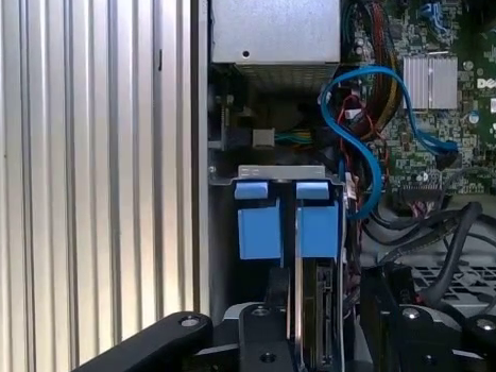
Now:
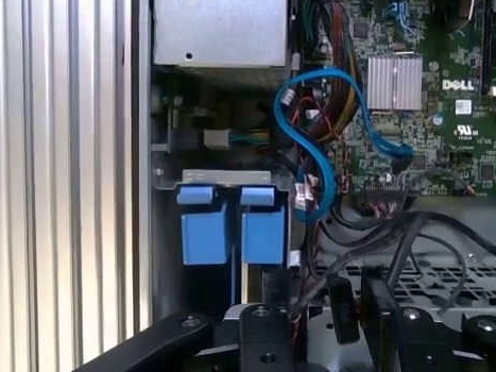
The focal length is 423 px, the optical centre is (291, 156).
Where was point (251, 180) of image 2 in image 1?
[305, 174]
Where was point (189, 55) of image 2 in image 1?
[246, 53]
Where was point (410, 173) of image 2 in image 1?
[447, 172]
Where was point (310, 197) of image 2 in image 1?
[353, 195]
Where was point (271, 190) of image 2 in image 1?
[325, 184]
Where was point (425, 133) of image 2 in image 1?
[461, 132]
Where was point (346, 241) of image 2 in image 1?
[386, 240]
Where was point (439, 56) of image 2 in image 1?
[473, 56]
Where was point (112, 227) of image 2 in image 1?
[150, 231]
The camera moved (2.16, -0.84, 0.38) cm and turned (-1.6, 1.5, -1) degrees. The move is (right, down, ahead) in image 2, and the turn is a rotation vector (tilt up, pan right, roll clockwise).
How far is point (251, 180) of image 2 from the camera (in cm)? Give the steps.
In image 1: (305, 174)
Lens distortion: small
With the camera's turn undone = (305, 174) rotated by (1.6, -1.5, 1) degrees = (294, 162)
Disparity in x = 294 - 251 = 43 px
Pixels from centre = 294 - 291 = 3 px
Depth = (focal length * move right - pixels from centre * move ahead) / disparity = (423 * 2.16 - 3 * 0.38) / 43 = (913.68 - 1.14) / 43 = 912.54 / 43 = 21.2 cm
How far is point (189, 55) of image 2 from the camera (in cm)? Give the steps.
In image 1: (246, 53)
Lens distortion: small
With the camera's turn undone = (246, 53) rotated by (1.6, -1.5, 1) degrees = (236, 39)
Disparity in x = 236 - 189 = 47 px
Pixels from centre = 236 - 291 = -55 px
Depth = (focal length * move right - pixels from centre * move ahead) / disparity = (423 * 2.16 - (-55) * 0.38) / 47 = (913.68 - (-20.9)) / 47 = 934.58 / 47 = 19.9 cm
